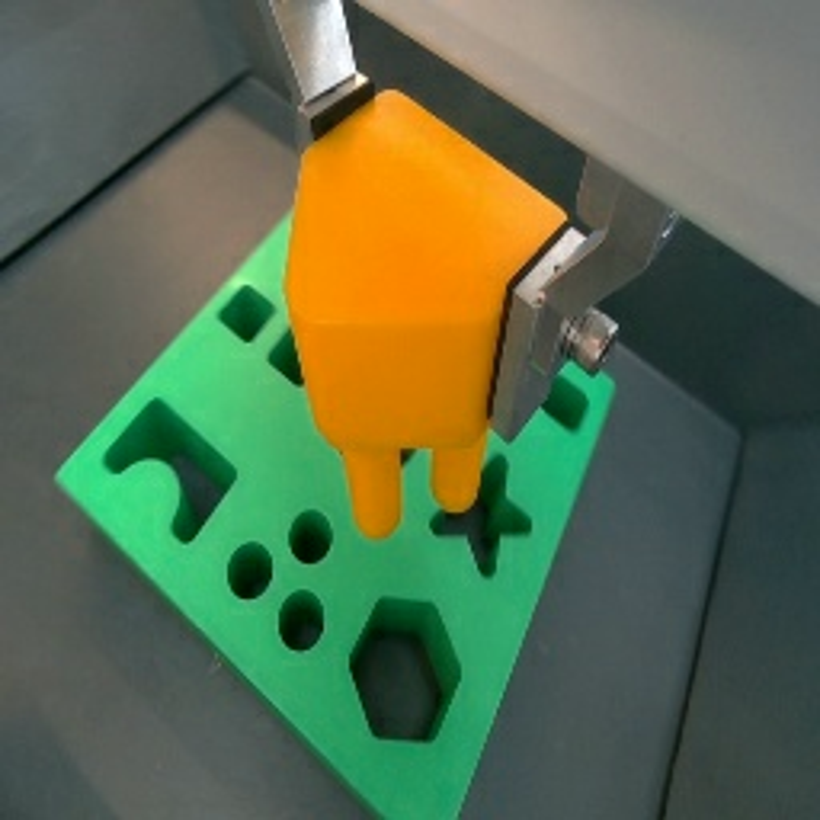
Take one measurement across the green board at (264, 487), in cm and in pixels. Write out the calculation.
Real size ~ 23.5 cm
Endpoints: (110, 413), (529, 614)
Size in the image = sqrt((529 - 110)**2 + (614 - 413)**2) = 465 px
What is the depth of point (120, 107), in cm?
40.2
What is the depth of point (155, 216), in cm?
39.3
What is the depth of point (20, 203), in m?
0.36
